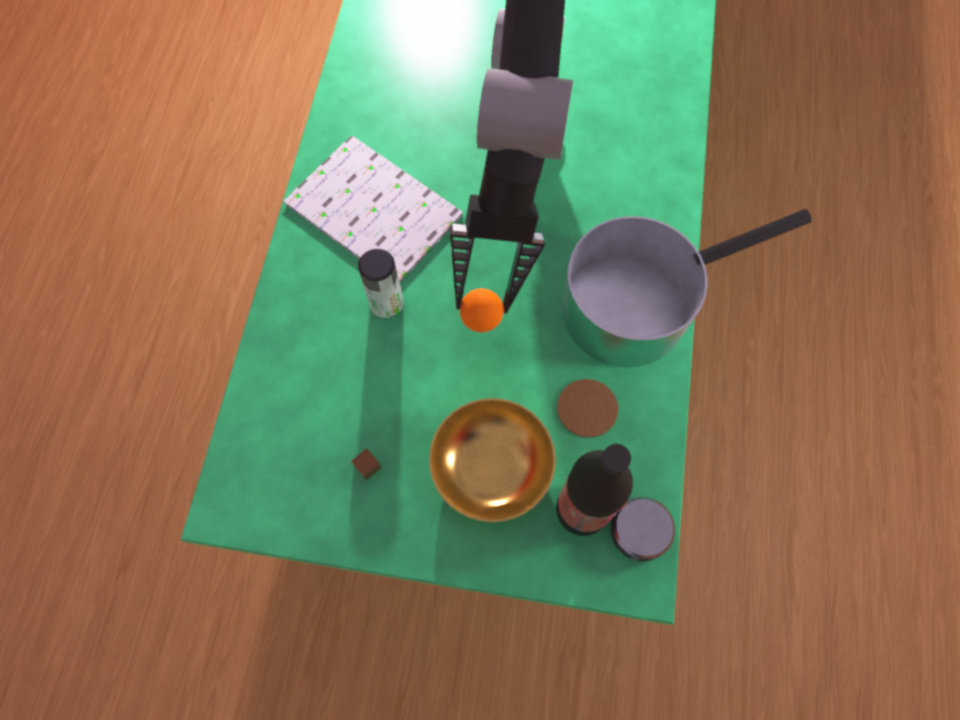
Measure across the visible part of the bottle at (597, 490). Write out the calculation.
True size ≈ 7.3 cm
Opposite edges: (572, 467), (619, 509)
Apparent size = √((619 - 572)² + (509 - 467)²) = 63 px
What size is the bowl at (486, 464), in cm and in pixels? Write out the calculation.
True size ≈ 17.6 cm
Opposite edges: (448, 503), (536, 416)
Apparent size = √((536 - 448)² + (503 - 416)²) = 124 px
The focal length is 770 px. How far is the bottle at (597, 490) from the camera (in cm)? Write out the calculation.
Distance from the camera = focal length · true size / apparent size = 770 · 7.3 / 63 = 89.2 cm
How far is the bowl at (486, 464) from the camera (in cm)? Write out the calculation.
Distance from the camera = focal length · true size / apparent size = 770 · 17.6 / 124 = 109.3 cm
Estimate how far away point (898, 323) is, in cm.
192.1
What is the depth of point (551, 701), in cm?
160.7
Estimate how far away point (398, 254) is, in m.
1.23
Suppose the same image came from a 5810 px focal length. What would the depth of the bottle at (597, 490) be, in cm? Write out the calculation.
Distance from the camera = focal length · true size / apparent size = 5810 · 7.3 / 63 = 673.2 cm
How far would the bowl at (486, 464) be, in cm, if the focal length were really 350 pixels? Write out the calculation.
Distance from the camera = focal length · true size / apparent size = 350 · 17.6 / 124 = 49.7 cm
